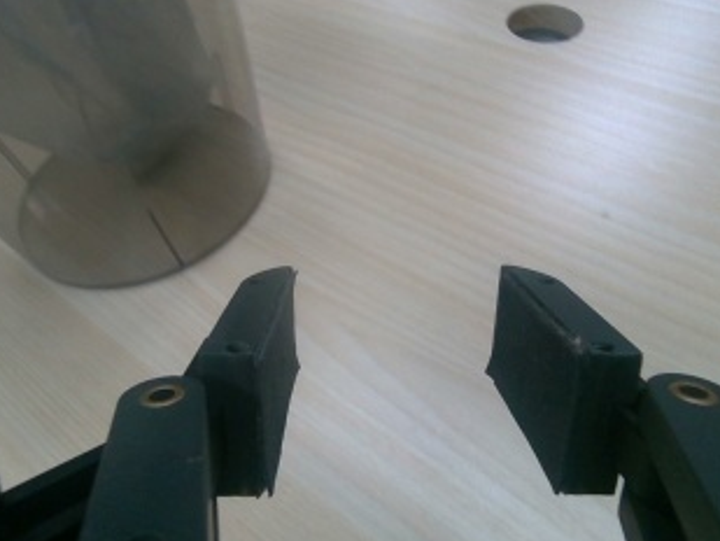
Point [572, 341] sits 2.9 inches from the camera.
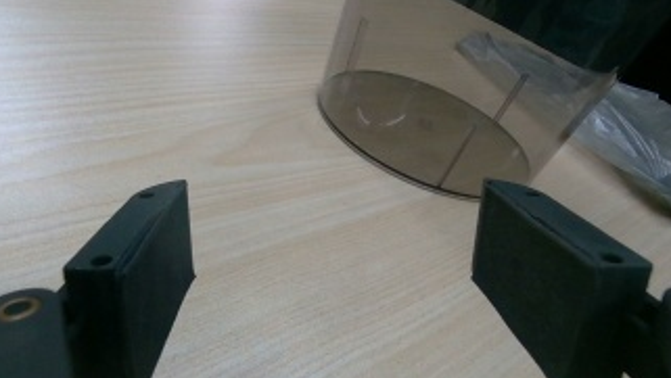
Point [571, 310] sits 3.0 inches from the camera.
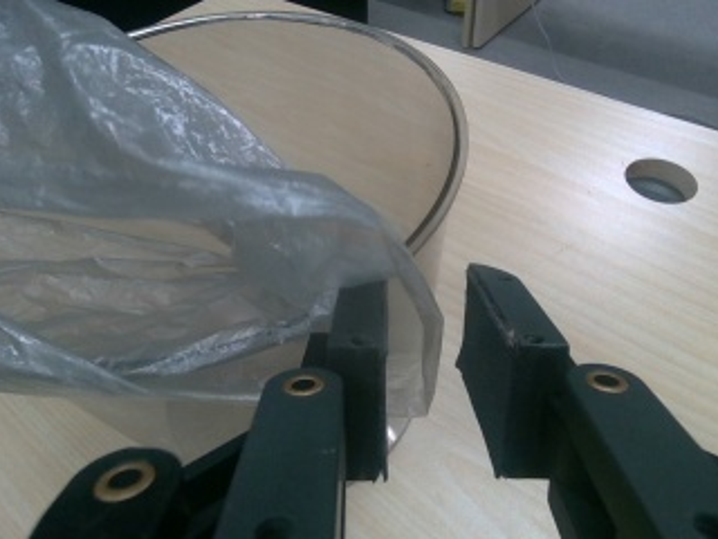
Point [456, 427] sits 9.8 inches from the camera.
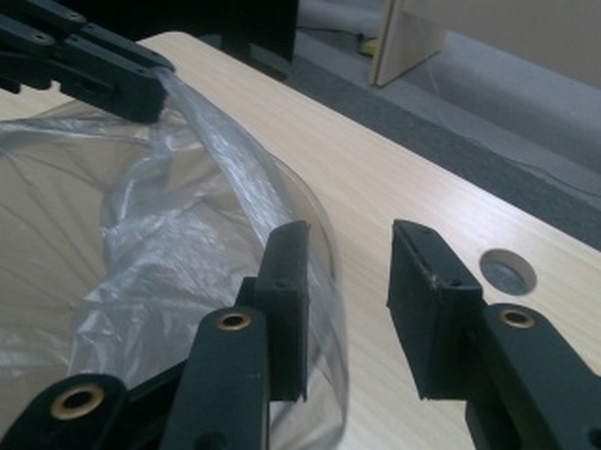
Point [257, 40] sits 63.5 inches from the camera.
